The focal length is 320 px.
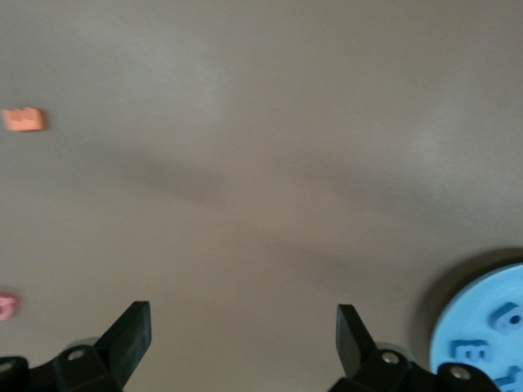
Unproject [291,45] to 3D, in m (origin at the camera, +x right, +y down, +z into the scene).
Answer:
(0.024, -0.138, 0.282)

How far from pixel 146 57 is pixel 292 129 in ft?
0.492

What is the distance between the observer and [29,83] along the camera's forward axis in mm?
300

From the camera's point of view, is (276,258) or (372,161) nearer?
(372,161)

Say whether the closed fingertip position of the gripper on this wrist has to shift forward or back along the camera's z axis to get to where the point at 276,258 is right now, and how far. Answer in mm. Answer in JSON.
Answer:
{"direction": "forward", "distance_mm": 164}

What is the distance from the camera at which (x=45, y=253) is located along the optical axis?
1.118 ft

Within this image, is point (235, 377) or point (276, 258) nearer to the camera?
point (276, 258)

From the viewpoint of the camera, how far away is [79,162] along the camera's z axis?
0.315 m

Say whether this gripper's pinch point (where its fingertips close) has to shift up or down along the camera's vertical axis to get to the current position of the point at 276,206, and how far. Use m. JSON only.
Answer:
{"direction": "up", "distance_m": 0.056}

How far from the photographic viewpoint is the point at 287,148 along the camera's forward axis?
303mm

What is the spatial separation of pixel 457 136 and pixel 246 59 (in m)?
0.207

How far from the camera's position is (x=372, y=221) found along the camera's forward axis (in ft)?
1.033

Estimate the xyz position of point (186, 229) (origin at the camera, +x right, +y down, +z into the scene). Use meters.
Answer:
(-0.080, 0.031, 0.326)

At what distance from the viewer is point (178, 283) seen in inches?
13.41

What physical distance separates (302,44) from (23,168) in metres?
0.302

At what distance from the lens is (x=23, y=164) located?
0.319 m

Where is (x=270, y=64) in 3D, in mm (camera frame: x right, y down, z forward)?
(6, -122, 286)

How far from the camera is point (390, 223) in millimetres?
314

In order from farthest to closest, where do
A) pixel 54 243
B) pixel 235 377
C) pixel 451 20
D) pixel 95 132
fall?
pixel 235 377, pixel 54 243, pixel 95 132, pixel 451 20

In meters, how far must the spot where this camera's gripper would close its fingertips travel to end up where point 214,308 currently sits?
0.195

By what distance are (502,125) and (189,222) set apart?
1.019ft

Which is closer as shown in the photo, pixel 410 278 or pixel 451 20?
pixel 451 20

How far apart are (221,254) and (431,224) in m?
0.213

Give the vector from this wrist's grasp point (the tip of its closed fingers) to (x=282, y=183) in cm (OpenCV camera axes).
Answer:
(2.9, -7.8, 14.6)

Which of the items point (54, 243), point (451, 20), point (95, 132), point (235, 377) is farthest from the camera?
point (235, 377)

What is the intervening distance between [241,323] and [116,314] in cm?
14.1

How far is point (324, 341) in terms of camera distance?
34.8cm
